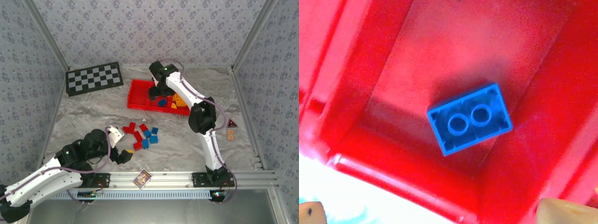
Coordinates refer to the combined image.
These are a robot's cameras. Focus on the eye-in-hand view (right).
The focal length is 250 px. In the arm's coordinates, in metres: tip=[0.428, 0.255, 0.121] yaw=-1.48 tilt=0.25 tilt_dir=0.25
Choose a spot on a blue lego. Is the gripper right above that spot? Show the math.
Blue lego: pixel (470, 120)
Spot straight below the gripper: (435, 139)
Error right in the picture: about 0.025 m
Error up in the picture: about 0.019 m
Picture right, in the arm's axes = (cos(yaw), sin(yaw)) = (cos(-1.48), sin(-1.48)) = (0.091, -0.996)
Picture up, in the arm's axes = (-sin(yaw), cos(yaw)) = (0.996, 0.091)
Move = error right * picture right + error up * picture up = 0.025 * (0.091, -0.996) + 0.019 * (0.996, 0.091) = (0.021, -0.023) m
New position = tip + move = (0.428, 0.255) + (0.021, -0.023) = (0.449, 0.232) m
Length of the move = sqrt(0.021^2 + (-0.023)^2) = 0.031 m
Lined up (within 0.02 m)? 0.031 >= 0.02, so no
